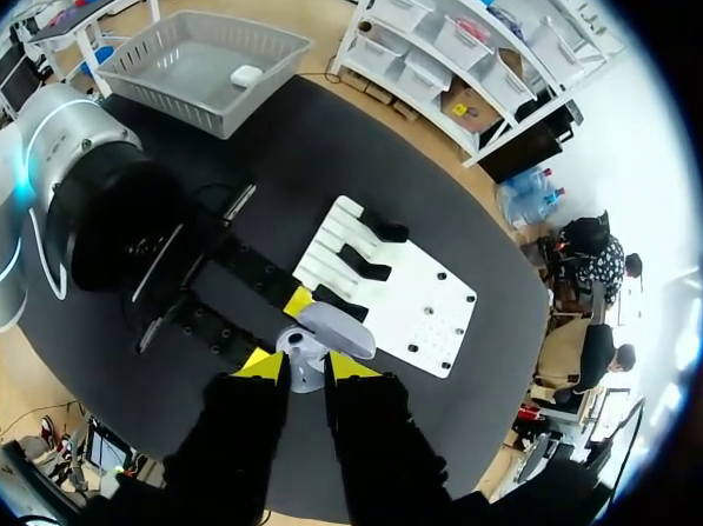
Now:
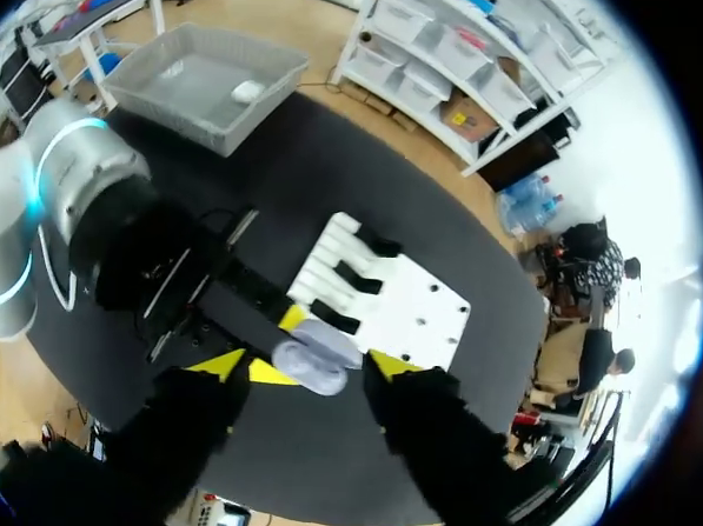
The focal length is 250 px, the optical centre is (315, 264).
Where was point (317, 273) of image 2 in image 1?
[320, 258]
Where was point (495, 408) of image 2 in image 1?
[498, 403]
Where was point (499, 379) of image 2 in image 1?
[505, 371]
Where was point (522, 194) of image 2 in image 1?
[523, 187]
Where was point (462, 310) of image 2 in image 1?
[469, 299]
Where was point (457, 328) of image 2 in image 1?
[464, 319]
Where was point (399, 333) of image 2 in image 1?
[407, 322]
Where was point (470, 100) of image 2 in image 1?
[472, 91]
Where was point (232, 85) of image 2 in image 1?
[230, 69]
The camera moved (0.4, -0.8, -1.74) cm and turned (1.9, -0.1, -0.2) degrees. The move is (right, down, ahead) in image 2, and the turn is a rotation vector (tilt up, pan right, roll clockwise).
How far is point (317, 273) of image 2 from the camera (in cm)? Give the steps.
In image 1: (320, 258)
Lens distortion: small
Corrected for the turn = (320, 258) rotated by (-1.9, 0.1, 0.2) degrees = (320, 266)
Shift in y = 266 − 273 = -7 px, too small to triangulate
Estimated depth ≈ 33.1 cm
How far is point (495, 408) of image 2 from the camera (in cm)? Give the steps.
In image 1: (498, 403)
Lens distortion: too large to triangulate
Estimated depth ≈ 37.5 cm
